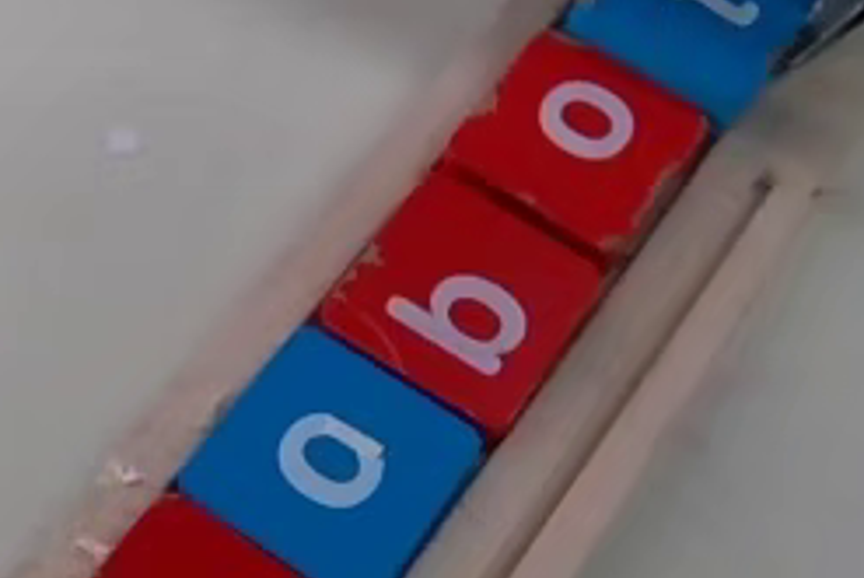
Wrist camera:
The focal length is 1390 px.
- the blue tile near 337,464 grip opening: 32 mm
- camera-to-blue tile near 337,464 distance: 187 mm
